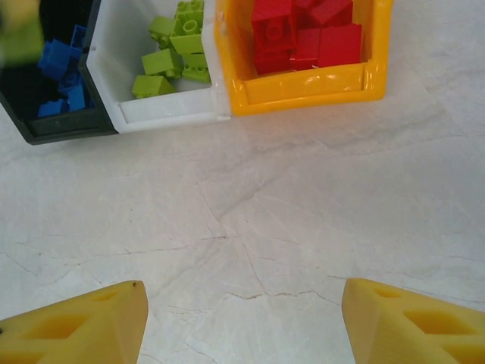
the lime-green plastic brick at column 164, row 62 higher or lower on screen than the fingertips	higher
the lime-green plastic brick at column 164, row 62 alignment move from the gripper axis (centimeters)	left by 7.7, up by 5.0
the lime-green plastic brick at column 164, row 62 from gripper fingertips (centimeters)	26.4
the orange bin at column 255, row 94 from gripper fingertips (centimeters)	18.0
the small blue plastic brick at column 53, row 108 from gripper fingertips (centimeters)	33.2
